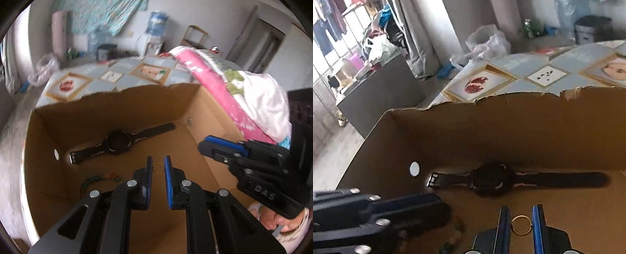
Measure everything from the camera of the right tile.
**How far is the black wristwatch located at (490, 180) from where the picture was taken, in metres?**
Roughly 0.256 metres

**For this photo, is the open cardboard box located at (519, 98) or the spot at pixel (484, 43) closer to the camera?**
The open cardboard box located at (519, 98)

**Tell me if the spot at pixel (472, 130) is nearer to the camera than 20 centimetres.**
No

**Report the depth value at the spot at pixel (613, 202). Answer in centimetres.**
Roughly 18.7 centimetres

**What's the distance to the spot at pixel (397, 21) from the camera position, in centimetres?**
Roughly 158.1 centimetres

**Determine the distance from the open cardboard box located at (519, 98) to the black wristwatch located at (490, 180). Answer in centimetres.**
Roughly 10.3 centimetres

